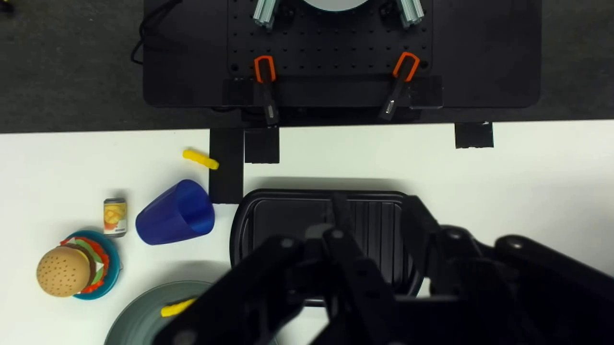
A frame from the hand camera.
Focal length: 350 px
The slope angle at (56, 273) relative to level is 5°.
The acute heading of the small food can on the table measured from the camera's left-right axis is 90°.
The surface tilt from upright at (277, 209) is 87°.
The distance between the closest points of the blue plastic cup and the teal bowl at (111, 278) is 7.3 cm.
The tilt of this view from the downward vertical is 6°.
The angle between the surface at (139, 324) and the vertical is 55°.
